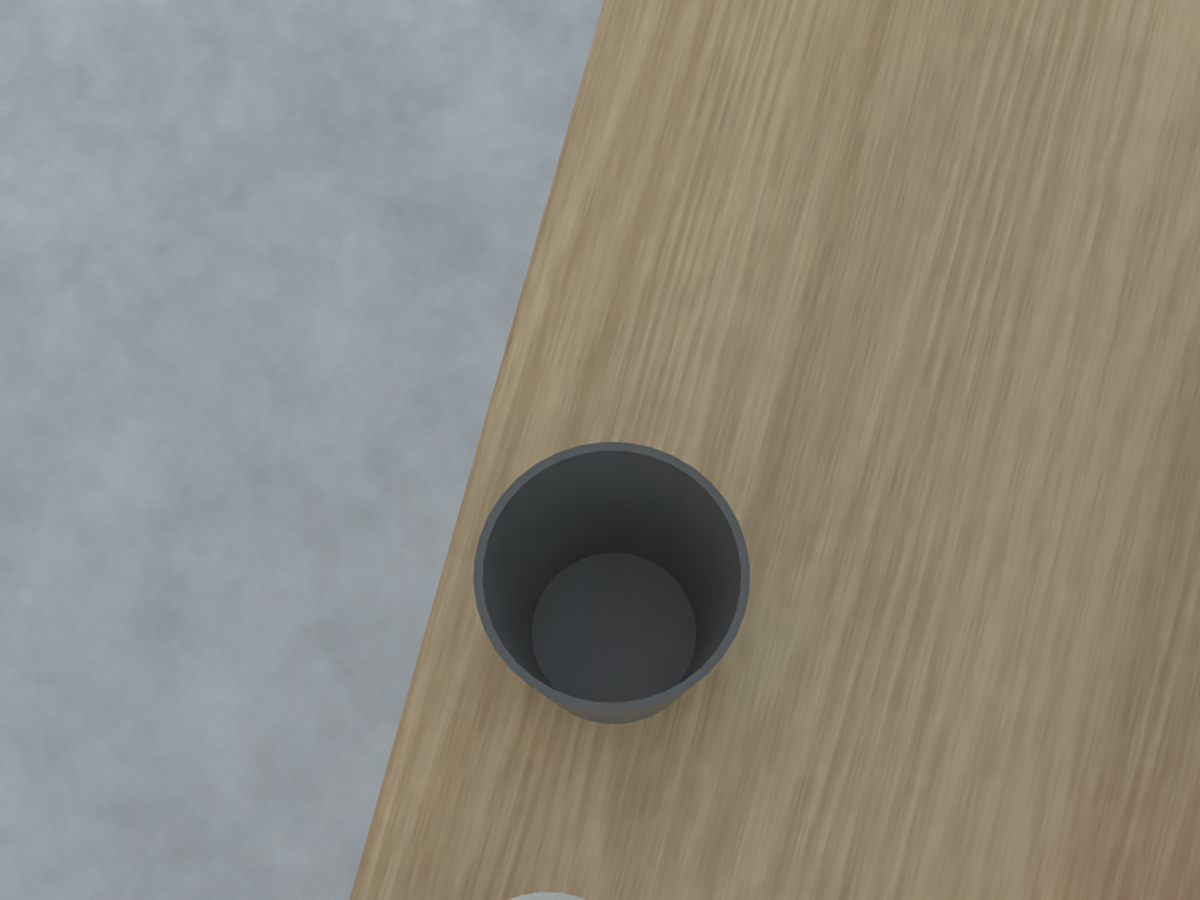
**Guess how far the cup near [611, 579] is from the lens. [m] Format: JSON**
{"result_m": 1.36}

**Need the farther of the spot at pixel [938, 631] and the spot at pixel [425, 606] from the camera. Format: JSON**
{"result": "spot at pixel [425, 606]"}

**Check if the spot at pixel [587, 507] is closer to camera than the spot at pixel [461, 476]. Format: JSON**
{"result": true}

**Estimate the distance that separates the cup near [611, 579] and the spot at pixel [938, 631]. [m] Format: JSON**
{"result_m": 0.12}

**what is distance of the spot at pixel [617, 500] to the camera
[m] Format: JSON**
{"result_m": 1.32}

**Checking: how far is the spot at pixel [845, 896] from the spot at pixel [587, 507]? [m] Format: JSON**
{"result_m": 0.16}

